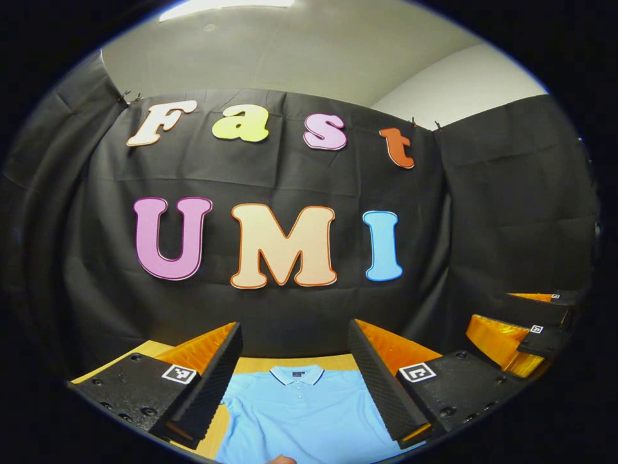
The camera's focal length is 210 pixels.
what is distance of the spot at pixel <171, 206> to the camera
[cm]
58.2 cm.
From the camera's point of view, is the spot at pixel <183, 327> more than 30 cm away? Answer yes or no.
Yes.
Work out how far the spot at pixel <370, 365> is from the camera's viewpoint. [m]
0.089 m.
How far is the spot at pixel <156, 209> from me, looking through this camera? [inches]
22.1 in.
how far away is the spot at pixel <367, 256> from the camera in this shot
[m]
0.689 m.
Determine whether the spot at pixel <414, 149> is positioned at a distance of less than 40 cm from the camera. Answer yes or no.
No.
